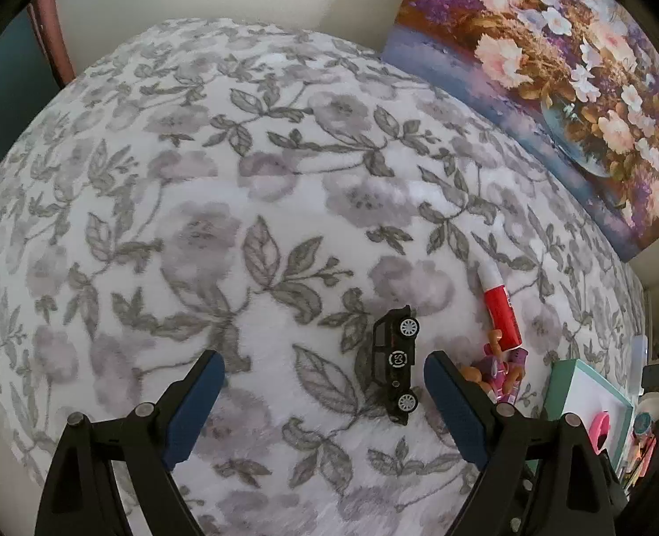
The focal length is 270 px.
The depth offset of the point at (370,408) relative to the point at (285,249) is -1.0 inches.
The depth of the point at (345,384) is 6.5 inches.
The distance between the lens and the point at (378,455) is 5.9 inches.
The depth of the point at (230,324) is 6.5 inches.
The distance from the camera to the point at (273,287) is 7.0 inches.
